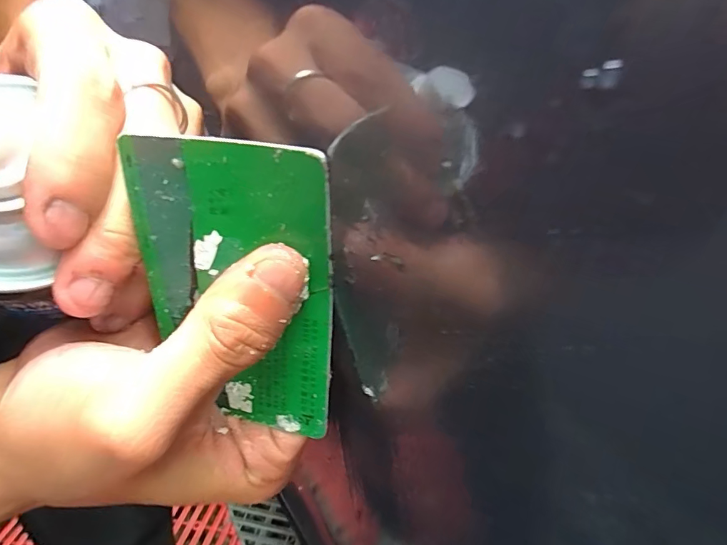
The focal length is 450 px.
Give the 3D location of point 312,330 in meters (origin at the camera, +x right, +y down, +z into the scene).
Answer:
(-0.014, 0.016, 0.122)

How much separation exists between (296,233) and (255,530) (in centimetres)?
114.5

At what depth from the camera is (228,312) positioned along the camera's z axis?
0.349 ft

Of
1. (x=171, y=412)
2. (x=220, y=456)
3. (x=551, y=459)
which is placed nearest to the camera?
(x=171, y=412)

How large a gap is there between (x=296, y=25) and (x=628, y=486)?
0.39 m

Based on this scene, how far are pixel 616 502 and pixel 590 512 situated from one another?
0.02 meters

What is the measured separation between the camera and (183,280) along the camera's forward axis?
0.12 meters

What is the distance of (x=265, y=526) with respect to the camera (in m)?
1.05

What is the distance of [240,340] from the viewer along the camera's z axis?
0.351ft

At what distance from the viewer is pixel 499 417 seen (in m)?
0.40

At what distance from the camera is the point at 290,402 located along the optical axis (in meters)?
0.13

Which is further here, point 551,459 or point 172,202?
point 551,459

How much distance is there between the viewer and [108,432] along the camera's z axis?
0.10 meters

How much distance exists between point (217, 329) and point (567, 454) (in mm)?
364

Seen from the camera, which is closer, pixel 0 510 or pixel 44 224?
pixel 44 224

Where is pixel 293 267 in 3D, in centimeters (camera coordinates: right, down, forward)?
(-1.7, -0.1, 10.9)

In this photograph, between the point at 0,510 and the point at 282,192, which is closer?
the point at 282,192

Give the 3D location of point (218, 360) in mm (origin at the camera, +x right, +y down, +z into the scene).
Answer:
(-34, 21, 106)

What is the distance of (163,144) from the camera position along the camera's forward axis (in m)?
0.11

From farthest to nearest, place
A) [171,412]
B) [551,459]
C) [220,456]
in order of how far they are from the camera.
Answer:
[551,459], [220,456], [171,412]

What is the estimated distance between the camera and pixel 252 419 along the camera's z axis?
0.14 meters

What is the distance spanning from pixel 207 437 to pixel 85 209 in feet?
0.22
